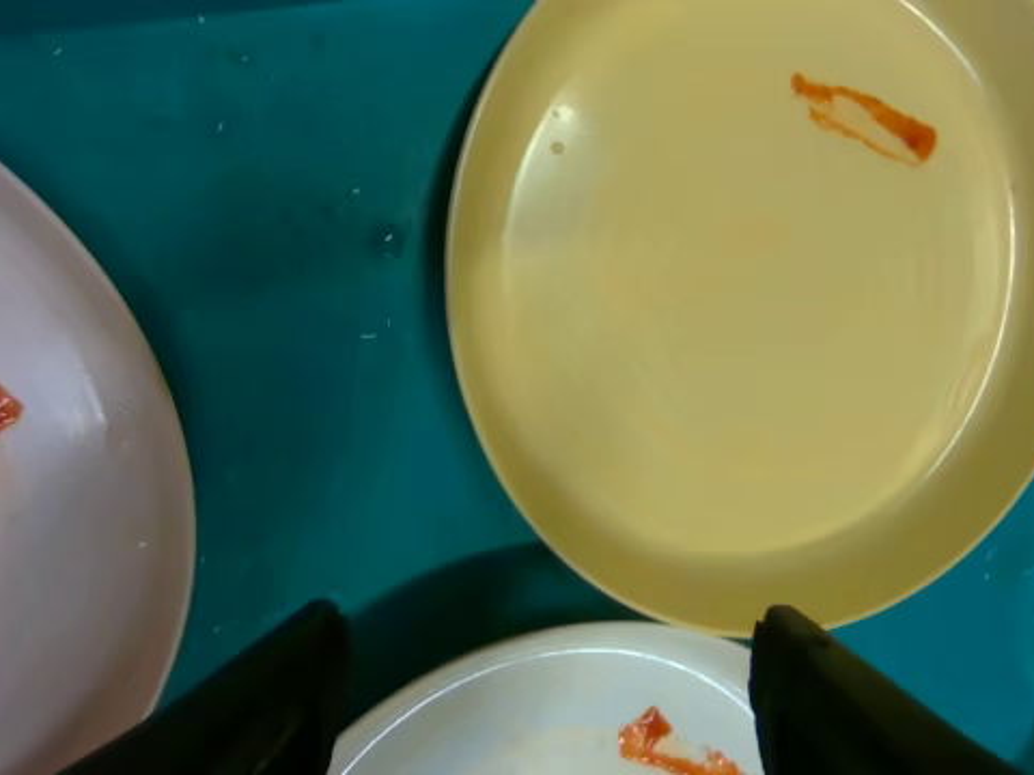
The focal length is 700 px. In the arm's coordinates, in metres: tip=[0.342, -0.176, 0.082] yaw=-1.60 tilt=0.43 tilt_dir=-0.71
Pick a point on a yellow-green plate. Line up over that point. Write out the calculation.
Yellow-green plate: pixel (765, 323)
Where the gripper would land: (453, 479)
Gap right in the picture ≈ 0.087 m
Gap up in the picture ≈ 0.039 m
Picture right, in the arm's axes = (cos(yaw), sin(yaw)) = (cos(-1.60), sin(-1.60)) = (-0.029, -1.000)
Picture up, in the arm's axes = (-sin(yaw), cos(yaw)) = (1.000, -0.029)
Move = gap right × picture right + gap up × picture up = 0.087 × (-0.029, -1.000) + 0.039 × (1.000, -0.029) = (0.036, -0.088) m
Target = tip + move = (0.342, -0.176) + (0.036, -0.088) = (0.378, -0.264) m
Distance to move = √(0.036² + (-0.088)²) = 0.095 m
Lined up before moving (within 0.02 m)? 0.095 ≥ 0.02, so no
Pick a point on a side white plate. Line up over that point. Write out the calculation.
Side white plate: pixel (11, 474)
Where the gripper would land: (453, 479)
Gap right in the picture ≈ -0.093 m
Gap up in the picture ≈ 0.008 m
Picture right, in the arm's axes = (cos(yaw), sin(yaw)) = (cos(-1.60), sin(-1.60)) = (-0.029, -1.000)
Picture up, in the arm's axes = (-sin(yaw), cos(yaw)) = (1.000, -0.029)
Move = gap right × picture right + gap up × picture up = -0.093 × (-0.029, -1.000) + 0.008 × (1.000, -0.029) = (0.011, 0.093) m
Target = tip + move = (0.342, -0.176) + (0.011, 0.093) = (0.353, -0.083) m
Distance to move = √(0.011² + 0.093²) = 0.094 m
Lined up before moving (within 0.02 m)? 0.094 ≥ 0.02, so no
